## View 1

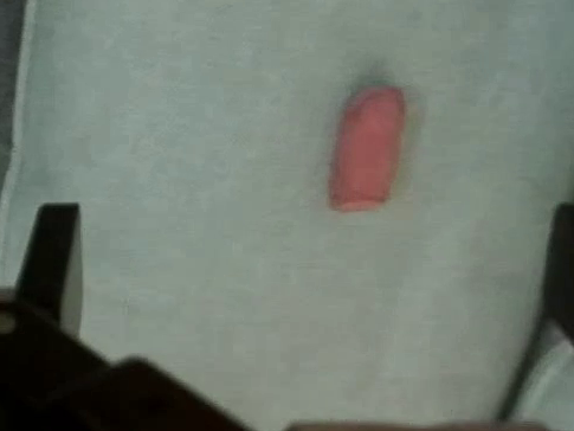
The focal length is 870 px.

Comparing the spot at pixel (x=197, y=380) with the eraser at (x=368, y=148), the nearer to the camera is the eraser at (x=368, y=148).
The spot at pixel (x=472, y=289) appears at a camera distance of 446 millimeters.
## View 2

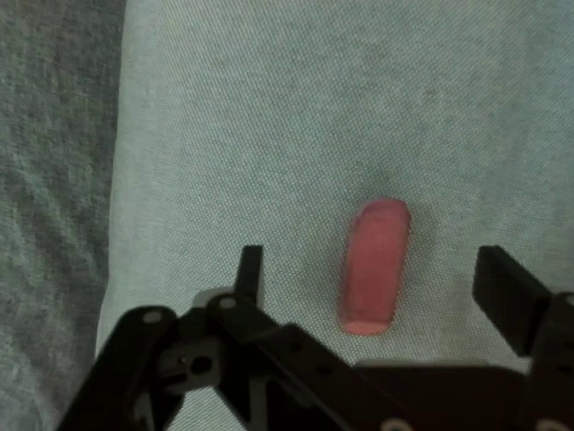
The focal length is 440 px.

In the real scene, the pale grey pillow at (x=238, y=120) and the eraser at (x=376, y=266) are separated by 80 millimeters, point to point.
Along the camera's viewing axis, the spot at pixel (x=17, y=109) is 363 millimeters out.
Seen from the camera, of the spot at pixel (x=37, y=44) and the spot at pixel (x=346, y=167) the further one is the spot at pixel (x=37, y=44).
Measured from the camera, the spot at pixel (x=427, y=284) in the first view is 430 millimeters away.
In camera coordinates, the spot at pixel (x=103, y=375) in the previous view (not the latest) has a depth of 96 millimeters.
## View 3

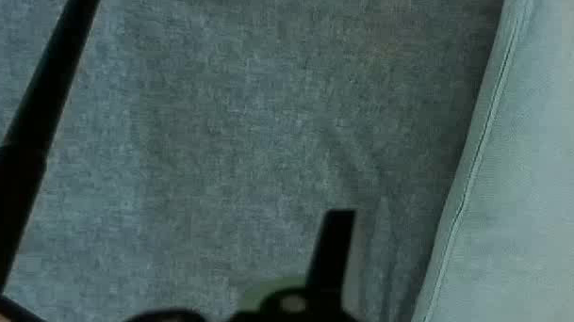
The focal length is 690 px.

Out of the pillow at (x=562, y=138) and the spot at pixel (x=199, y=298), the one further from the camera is the spot at pixel (x=199, y=298).
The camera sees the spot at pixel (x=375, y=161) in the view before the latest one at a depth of 174 millimeters.
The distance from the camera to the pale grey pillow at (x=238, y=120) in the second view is 175 millimeters.
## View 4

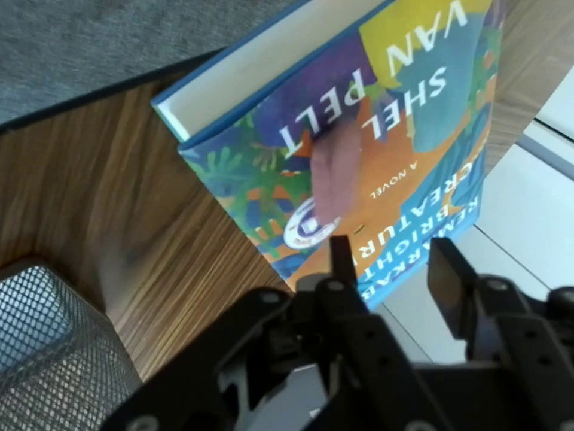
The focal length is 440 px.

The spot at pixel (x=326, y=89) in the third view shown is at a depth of 799 millimeters.
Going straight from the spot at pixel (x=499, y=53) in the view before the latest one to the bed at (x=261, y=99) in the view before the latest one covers 279 millimeters.
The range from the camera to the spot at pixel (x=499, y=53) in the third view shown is 685 millimeters.
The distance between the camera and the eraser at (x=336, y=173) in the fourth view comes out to 195 millimeters.
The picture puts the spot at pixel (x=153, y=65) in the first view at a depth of 343 millimeters.
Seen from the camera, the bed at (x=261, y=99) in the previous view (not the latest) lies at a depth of 814 millimeters.
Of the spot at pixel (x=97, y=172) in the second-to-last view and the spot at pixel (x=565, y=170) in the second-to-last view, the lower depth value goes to the spot at pixel (x=565, y=170) in the second-to-last view.
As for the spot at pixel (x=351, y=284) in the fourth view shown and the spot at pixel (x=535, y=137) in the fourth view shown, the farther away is the spot at pixel (x=535, y=137) in the fourth view shown.
